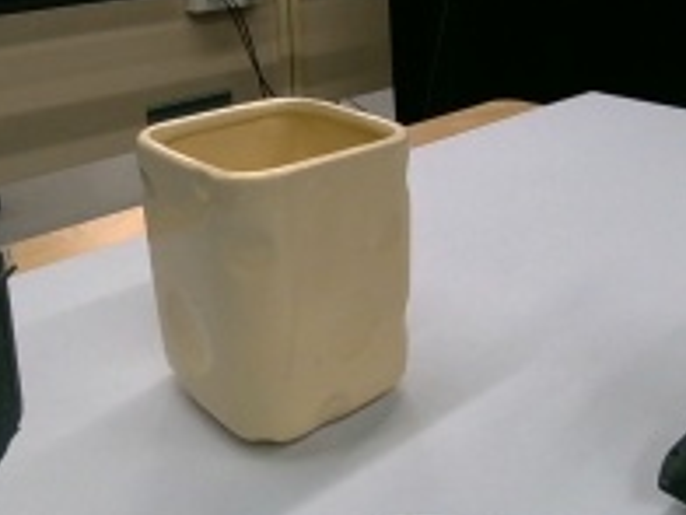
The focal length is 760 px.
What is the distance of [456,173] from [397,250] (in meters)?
0.282

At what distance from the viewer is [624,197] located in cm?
49.6

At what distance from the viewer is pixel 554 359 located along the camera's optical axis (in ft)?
1.094

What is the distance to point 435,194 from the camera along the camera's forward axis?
0.511 metres

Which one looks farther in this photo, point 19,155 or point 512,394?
point 19,155

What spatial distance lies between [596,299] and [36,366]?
0.267 metres

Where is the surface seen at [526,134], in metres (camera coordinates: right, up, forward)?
(0.147, 0.099, 0.619)

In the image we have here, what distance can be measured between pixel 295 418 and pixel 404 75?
144.3 centimetres

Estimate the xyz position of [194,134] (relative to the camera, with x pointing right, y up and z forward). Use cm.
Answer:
(-5.9, 4.8, 29.3)

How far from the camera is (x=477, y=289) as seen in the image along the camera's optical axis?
39.3 centimetres

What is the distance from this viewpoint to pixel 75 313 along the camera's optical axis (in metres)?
0.377

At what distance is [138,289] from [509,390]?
201 millimetres

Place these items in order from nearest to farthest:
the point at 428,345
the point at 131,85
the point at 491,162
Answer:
the point at 428,345, the point at 491,162, the point at 131,85

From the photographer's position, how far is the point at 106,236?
497 mm

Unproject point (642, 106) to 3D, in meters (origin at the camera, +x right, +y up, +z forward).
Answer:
(0.263, 0.133, 0.682)

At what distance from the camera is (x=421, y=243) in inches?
17.48

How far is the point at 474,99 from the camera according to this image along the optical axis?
5.478 ft

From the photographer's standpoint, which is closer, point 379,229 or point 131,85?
point 379,229

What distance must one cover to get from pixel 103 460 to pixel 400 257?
5.25 inches

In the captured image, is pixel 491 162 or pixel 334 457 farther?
pixel 491 162

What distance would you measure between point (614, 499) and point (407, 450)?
71mm

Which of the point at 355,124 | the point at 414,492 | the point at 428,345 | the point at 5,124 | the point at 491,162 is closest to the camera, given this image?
the point at 414,492

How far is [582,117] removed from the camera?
0.660 meters
